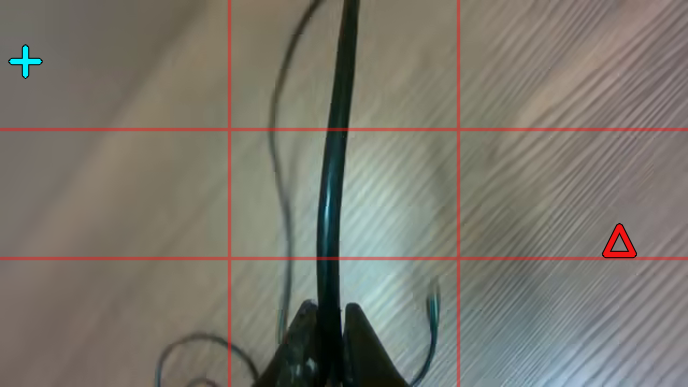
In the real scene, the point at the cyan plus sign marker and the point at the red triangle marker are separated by 56.7 cm, point to point.
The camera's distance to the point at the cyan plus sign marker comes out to 32.5 cm.
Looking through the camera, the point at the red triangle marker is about 30.4 cm away.
